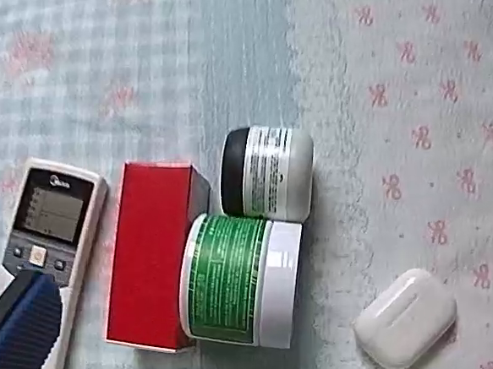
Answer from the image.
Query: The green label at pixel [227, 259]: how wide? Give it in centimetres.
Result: About 3.4 centimetres, judging by the image.
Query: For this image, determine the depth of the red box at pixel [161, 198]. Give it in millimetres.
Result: Somewhere near 281 millimetres.
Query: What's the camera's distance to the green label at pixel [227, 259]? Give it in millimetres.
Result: Around 249 millimetres.
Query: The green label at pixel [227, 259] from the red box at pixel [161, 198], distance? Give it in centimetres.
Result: Close to 5.6 centimetres.
